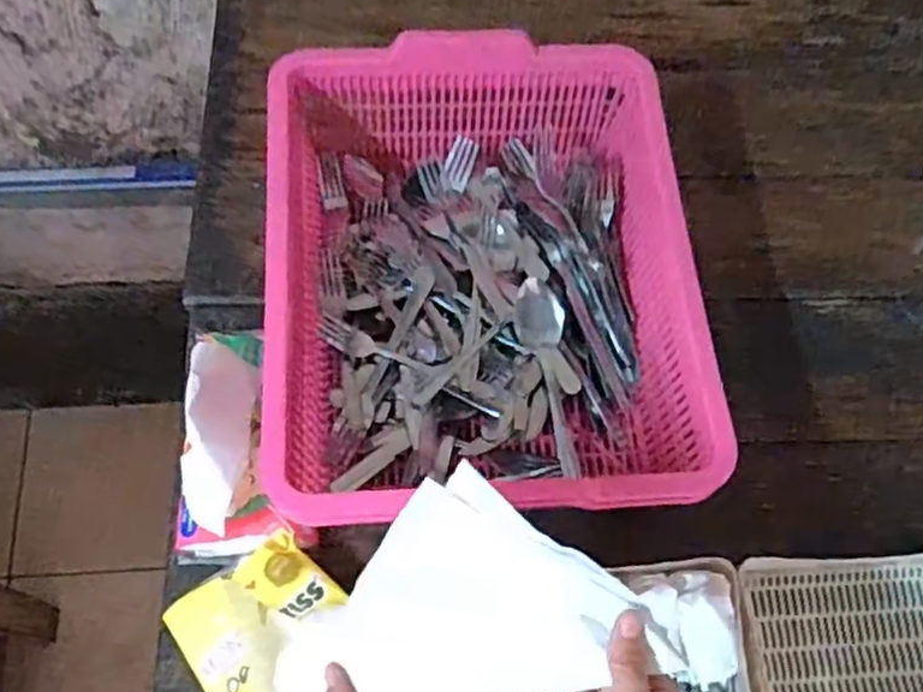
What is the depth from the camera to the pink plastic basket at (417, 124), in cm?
62.7
